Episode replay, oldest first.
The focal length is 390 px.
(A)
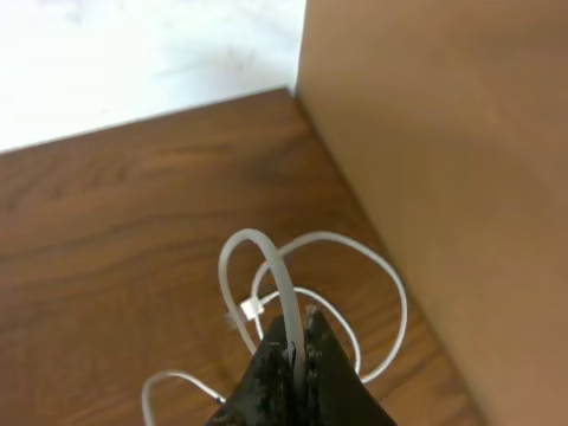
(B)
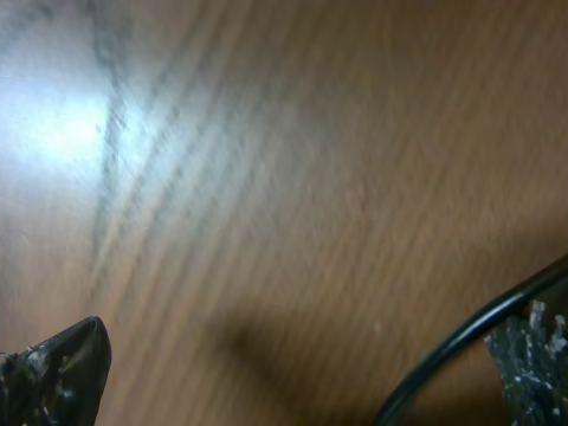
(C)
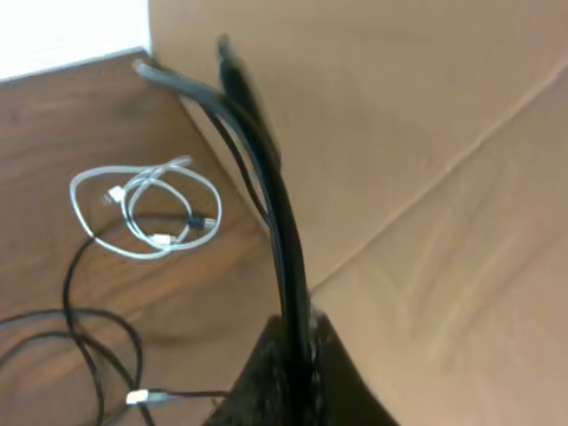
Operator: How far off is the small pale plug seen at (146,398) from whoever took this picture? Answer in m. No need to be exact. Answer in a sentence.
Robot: The camera is separated from the small pale plug seen at (146,398) by 0.36 meters.
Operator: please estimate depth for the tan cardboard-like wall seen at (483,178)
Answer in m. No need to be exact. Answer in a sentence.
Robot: Along the camera's viewing axis, the tan cardboard-like wall seen at (483,178) is 0.19 meters out.
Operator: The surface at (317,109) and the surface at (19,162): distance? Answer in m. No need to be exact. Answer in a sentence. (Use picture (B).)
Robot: The actual distance between the surface at (317,109) and the surface at (19,162) is close to 0.10 meters.
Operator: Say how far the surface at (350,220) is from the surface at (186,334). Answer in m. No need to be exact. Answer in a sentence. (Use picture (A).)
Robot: The distance from the surface at (350,220) to the surface at (186,334) is 0.16 meters.
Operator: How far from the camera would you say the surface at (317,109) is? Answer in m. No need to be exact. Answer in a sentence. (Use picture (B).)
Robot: Seen from the camera, the surface at (317,109) lies at a depth of 0.12 meters.
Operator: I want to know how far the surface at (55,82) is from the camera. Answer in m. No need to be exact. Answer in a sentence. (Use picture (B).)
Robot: By my estimate, the surface at (55,82) is 0.13 meters from the camera.
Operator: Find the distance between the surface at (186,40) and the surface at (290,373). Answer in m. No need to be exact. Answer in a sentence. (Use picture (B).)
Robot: Between the surface at (186,40) and the surface at (290,373), the distance is 0.11 meters.
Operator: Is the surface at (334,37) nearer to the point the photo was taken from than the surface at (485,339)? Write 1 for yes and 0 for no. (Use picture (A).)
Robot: 0
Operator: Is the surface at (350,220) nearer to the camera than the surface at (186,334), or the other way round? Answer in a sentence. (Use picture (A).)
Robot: For the surface at (186,334) versus the surface at (350,220), closer to the camera is the surface at (186,334).
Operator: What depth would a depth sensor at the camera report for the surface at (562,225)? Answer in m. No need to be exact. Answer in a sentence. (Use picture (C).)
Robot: The surface at (562,225) appears at a camera distance of 0.17 meters.
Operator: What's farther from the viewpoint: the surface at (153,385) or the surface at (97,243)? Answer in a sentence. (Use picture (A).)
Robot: Looking at the surface at (153,385) and the surface at (97,243), the one further back is the surface at (97,243).
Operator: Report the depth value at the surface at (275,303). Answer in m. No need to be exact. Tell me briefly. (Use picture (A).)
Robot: The surface at (275,303) sits 0.29 meters from the camera.
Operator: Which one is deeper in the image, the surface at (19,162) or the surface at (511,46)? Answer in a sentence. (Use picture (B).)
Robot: Of the surface at (511,46) and the surface at (19,162), the one farther from the camera is the surface at (19,162).
